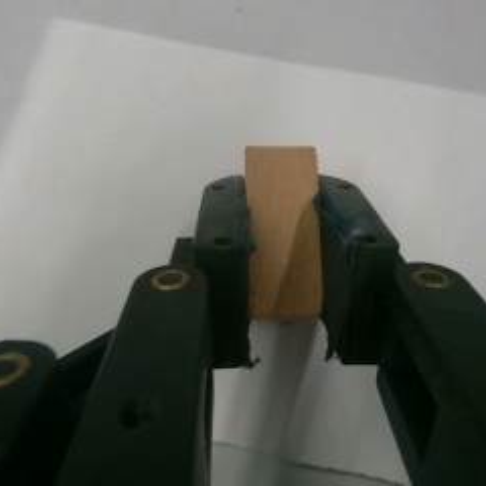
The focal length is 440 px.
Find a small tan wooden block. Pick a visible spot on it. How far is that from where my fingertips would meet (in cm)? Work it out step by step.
Where the fingertips would meet: at (274, 224), depth: about 10.8 cm
Small tan wooden block: at (286, 294), depth: about 9.9 cm
Ahead = object depth - fingertip depth = 9.9 - 10.8 = -0.9 cm
Right of the fingertips: about 0.2 cm
Down from the fingertips: about 1.6 cm
Straight-line distance = sqrt(ahead^2 + right^2 + down^2) = sqrt((-0.9)^2 + 0.2^2 + 1.6^2) = 1.8 cm
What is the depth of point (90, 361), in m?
0.071
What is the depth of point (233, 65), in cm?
12.6
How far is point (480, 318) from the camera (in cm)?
6.7
